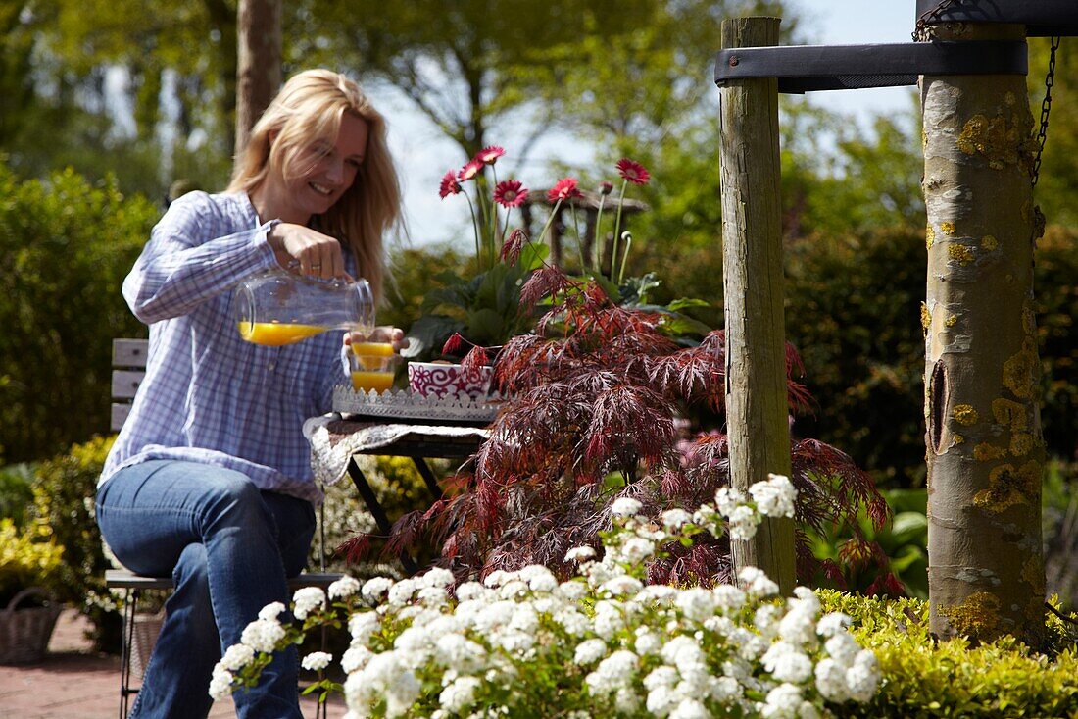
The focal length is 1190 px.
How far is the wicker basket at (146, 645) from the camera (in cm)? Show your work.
Edge pixels: (149, 613), (137, 679)
True size: about 24.9 cm
Size in pixels = sqrt((149 - 137)^2 + (679 - 613)^2) = 67 px
Depth = focal length * true size / size in pixels = 1190 * 24.9 / 67 = 442.3 cm
